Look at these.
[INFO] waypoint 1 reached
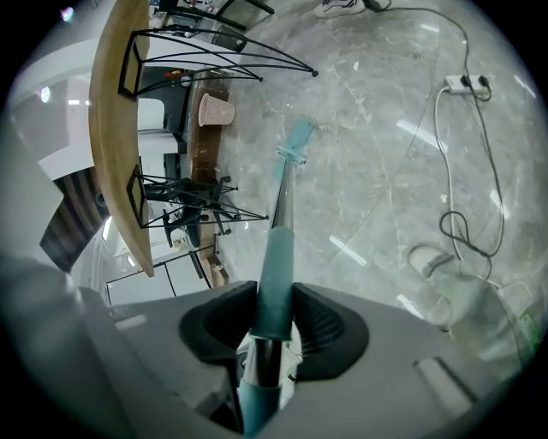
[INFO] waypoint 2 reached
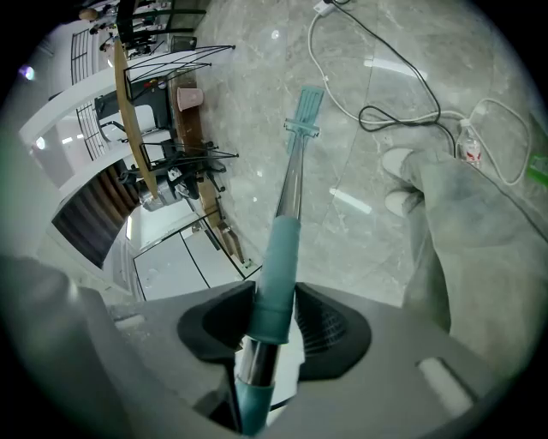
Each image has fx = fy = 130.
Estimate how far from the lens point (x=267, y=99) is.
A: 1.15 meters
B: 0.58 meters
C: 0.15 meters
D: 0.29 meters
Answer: B
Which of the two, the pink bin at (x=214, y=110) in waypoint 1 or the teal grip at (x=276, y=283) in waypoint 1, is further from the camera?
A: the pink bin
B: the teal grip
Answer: A
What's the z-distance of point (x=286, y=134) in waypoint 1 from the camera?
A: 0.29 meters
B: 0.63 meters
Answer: B
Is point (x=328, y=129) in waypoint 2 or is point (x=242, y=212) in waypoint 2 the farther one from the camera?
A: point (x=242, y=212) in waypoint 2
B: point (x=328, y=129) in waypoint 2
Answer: A
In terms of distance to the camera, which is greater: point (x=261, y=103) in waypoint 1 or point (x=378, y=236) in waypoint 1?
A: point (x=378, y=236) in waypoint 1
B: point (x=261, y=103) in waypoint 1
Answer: B
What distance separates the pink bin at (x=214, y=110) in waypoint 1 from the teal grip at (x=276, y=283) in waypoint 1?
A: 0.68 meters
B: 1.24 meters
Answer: B
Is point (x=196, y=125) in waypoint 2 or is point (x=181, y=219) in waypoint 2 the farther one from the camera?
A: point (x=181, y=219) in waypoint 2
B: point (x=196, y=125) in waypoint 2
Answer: A
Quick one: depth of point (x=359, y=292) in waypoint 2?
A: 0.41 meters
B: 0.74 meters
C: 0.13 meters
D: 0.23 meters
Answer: B
